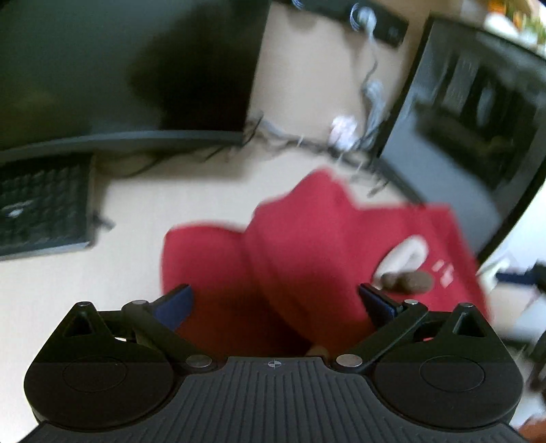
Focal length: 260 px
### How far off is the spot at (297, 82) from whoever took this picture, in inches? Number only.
17.7

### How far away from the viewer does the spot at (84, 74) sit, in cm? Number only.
17.1

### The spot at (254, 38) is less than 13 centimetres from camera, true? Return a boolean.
False

